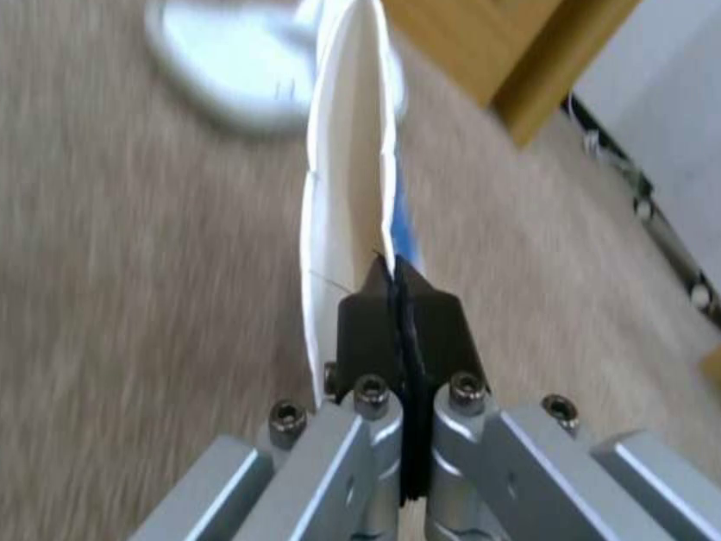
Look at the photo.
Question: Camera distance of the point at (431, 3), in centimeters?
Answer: 57.2 cm

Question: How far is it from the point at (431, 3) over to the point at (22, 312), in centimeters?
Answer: 56.1 cm

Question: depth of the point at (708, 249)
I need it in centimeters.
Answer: 107.5 cm

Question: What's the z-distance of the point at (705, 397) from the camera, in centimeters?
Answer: 66.8 cm

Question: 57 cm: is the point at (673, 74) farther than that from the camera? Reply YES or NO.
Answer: YES

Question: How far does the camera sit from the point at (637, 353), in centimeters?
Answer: 55.4 cm

